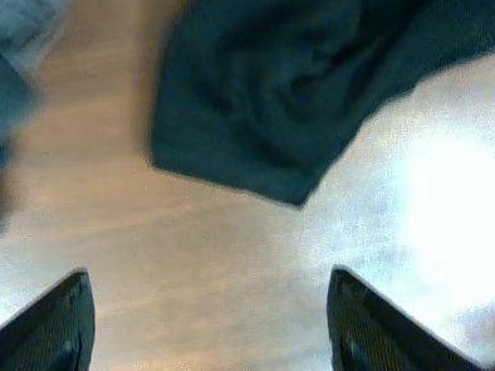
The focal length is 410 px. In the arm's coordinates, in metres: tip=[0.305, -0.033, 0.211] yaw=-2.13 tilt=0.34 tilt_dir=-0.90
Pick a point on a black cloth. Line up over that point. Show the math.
Black cloth: at (351, 4)
Where the gripper would land: (178, 154)
Error right in the image ≈ 0.115 m
Error up in the image ≈ 0.106 m
Image right, in the arm's axes = (cos(yaw), sin(yaw)) = (cos(-2.13), sin(-2.13)) = (-0.531, -0.848)
Image up, in the arm's axes = (-sin(yaw), cos(yaw)) = (0.848, -0.531)
Move = error right × image right + error up × image up = 0.115 × (-0.531, -0.848) + 0.106 × (0.848, -0.531) = (0.029, -0.154) m
Goal = tip + move = (0.305, -0.033) + (0.029, -0.154) = (0.334, -0.187) m
Distance to move = √(0.029² + (-0.154)²) = 0.157 m
Already lined up (within 0.02 m)? 0.157 ≥ 0.02, so no
